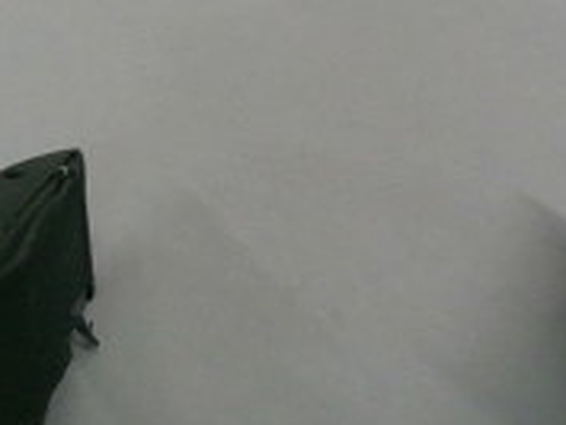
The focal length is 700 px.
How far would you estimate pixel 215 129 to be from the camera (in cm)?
11.9

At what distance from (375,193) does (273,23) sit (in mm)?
39

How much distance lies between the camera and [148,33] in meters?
0.127

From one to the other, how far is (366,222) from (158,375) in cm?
3.9

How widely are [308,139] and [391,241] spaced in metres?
0.023

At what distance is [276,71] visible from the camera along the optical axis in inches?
4.86

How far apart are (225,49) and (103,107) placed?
0.079ft

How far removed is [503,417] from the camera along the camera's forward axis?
0.100 meters

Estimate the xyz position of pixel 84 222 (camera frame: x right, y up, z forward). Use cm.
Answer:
(-2.7, -0.1, 9.4)

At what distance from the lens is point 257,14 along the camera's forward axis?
0.129m

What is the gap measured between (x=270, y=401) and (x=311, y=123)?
4.6 cm

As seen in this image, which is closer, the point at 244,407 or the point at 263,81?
the point at 244,407

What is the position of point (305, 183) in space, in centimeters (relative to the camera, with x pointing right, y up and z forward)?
(0.4, 0.5, 11.5)

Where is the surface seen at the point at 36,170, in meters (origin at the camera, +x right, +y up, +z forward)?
(-0.029, 0.005, 0.083)

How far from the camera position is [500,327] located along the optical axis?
10.5 centimetres

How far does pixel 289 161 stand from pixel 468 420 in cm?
4.8

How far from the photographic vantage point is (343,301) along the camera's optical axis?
4.20 inches

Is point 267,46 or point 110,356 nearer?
point 110,356

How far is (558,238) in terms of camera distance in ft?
0.363

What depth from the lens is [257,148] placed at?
0.385 feet
